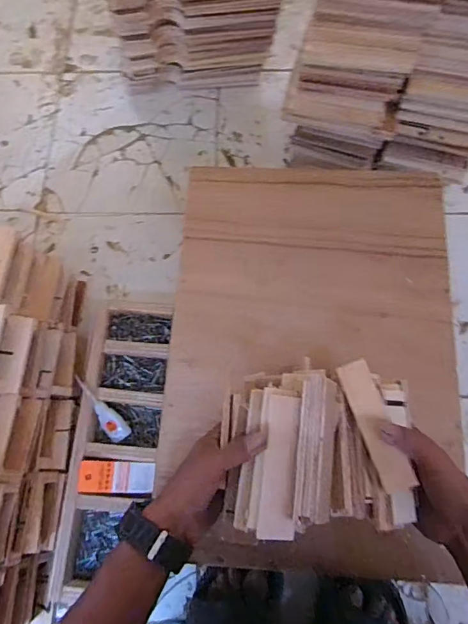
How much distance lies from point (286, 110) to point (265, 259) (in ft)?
0.663

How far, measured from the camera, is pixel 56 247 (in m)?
0.747

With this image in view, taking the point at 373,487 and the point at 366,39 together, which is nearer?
the point at 373,487

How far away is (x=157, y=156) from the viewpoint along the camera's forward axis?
80.1 cm

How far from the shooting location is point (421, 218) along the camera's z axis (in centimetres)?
59.5

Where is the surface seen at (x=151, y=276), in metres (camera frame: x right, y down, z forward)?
(-0.135, -0.058, 0.732)

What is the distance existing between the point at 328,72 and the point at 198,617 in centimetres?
69.5

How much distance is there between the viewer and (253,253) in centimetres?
60.5

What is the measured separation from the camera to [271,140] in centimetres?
79.7

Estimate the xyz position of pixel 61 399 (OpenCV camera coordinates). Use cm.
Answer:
(-24.3, 12.3, 63.3)

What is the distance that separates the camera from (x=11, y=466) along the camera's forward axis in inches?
19.57

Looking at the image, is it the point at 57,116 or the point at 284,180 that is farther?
the point at 57,116

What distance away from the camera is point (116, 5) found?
62.4 cm

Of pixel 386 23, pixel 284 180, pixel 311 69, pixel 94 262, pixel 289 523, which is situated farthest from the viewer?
pixel 94 262

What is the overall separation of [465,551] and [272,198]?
466mm

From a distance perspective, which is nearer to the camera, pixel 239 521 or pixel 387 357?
pixel 239 521

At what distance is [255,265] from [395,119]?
27.4 centimetres

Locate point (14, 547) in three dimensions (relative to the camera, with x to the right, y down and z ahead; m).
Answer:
(-0.252, 0.271, 0.516)

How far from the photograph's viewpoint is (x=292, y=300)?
23.19 inches

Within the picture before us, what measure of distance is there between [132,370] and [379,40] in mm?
526

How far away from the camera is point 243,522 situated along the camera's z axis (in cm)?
38.8

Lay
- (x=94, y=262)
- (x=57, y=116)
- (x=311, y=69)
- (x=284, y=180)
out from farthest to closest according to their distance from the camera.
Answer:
(x=57, y=116) → (x=94, y=262) → (x=284, y=180) → (x=311, y=69)

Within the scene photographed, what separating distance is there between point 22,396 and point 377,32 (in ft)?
1.898
